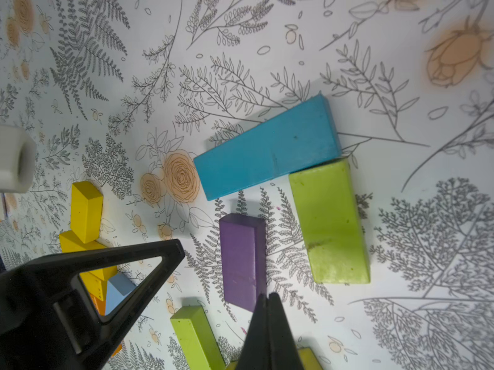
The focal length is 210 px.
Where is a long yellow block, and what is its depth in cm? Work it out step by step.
Position in the image: (86, 197)
Edges: (85, 243), (87, 181)
Size in pixels = sqrt((87 - 85)**2 + (243 - 181)**2) = 62 px
True size ~ 6.6 cm
Distance = focal length * true size / size in pixels = 210 * 6.6 / 62 = 22.4 cm
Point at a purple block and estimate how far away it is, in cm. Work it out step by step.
Position in the image: (242, 230)
Edges: (242, 215), (244, 308)
Size in pixels = sqrt((244 - 242)**2 + (308 - 215)**2) = 93 px
True size ~ 6.2 cm
Distance = focal length * true size / size in pixels = 210 * 6.2 / 93 = 14.0 cm
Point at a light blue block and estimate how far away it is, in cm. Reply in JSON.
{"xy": [294, 141], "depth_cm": 10.7}
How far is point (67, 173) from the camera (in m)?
0.251
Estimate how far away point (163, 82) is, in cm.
15.5
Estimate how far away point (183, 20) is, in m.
0.137
